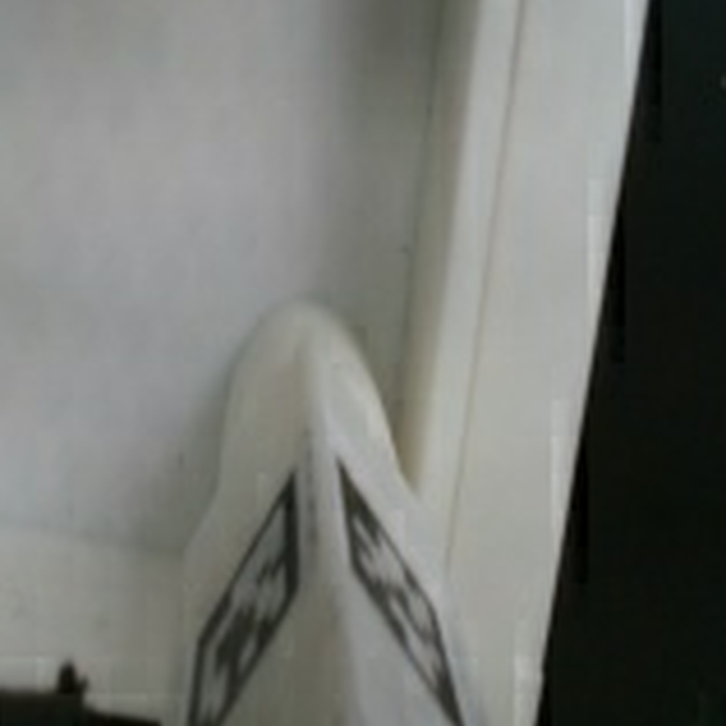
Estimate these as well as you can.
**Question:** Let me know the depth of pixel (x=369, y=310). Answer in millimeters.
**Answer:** Roughly 148 millimeters from the viewpoint.

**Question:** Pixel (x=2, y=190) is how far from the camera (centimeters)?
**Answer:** Its depth is about 13.5 centimeters.

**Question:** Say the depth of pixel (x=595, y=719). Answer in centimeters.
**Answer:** Somewhere near 17.7 centimeters.

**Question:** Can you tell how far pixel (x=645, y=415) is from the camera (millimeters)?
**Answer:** I'd say 165 millimeters.

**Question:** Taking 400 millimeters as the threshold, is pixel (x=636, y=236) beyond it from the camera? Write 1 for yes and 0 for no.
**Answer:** 0

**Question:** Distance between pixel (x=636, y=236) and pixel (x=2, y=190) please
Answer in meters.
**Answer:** Estimated: 0.128 meters.

